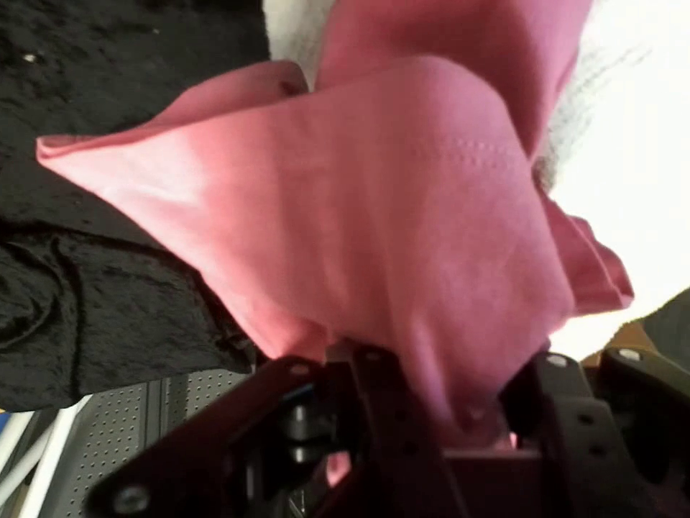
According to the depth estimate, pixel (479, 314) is 5.2 in from the camera.
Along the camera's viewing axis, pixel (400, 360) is 5.1 in out.
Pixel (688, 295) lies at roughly 76.7 in from the camera.
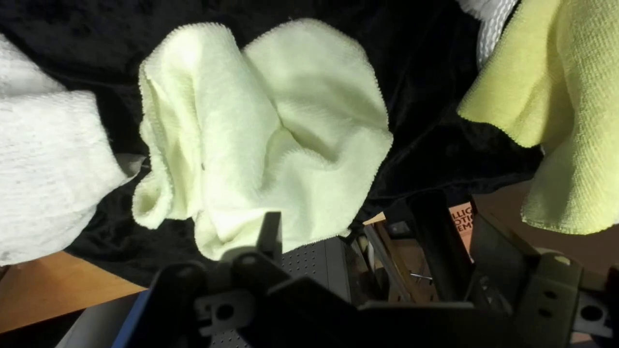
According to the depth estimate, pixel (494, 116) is 9.8 in from the camera.
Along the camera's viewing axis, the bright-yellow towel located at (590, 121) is 7.6 in out.
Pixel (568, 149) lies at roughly 8.3 in from the camera.
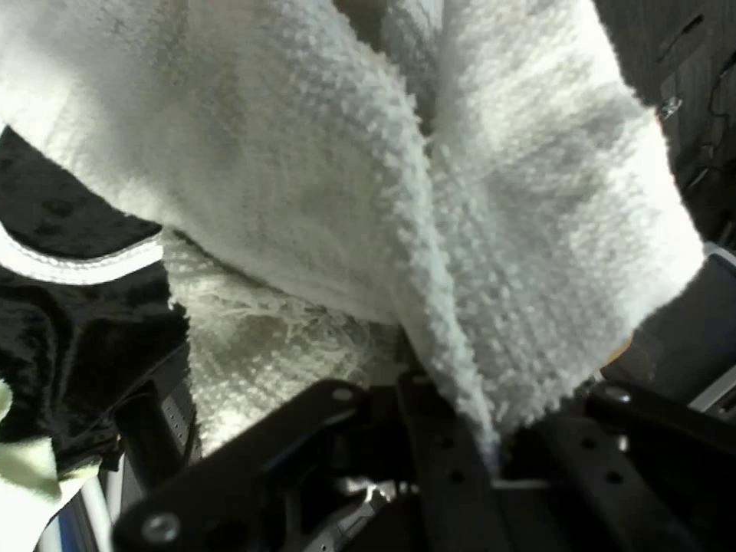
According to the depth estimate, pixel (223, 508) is 3.4 in from the camera.
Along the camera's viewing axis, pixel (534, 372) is 4.7 in out.
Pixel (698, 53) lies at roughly 95.0 in from the camera.
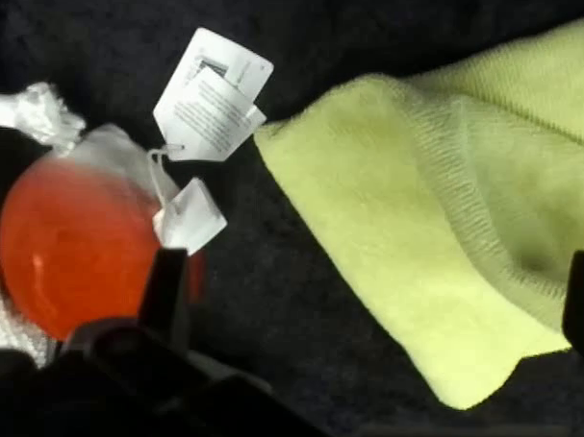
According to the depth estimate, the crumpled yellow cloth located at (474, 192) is 8.9 in from the camera.
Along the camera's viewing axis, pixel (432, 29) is 10.1 in out.
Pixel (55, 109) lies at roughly 9.1 in from the camera.
